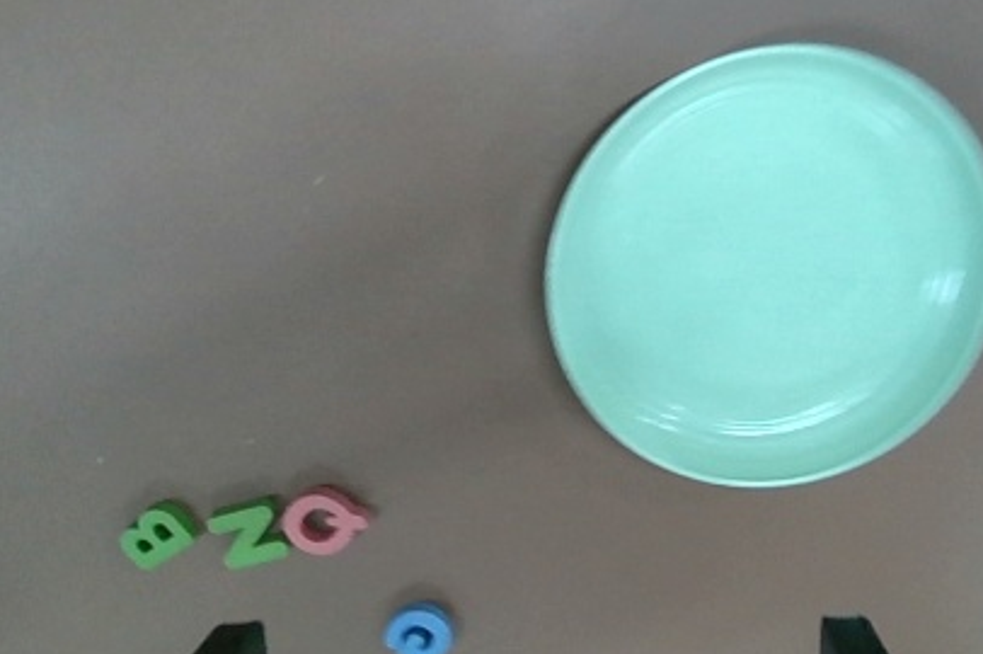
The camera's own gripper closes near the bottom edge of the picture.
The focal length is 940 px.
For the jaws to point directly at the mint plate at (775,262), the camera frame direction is up.
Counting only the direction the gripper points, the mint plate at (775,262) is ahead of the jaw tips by twenty-seven centimetres.
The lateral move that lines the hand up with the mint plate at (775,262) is nine centimetres to the right.
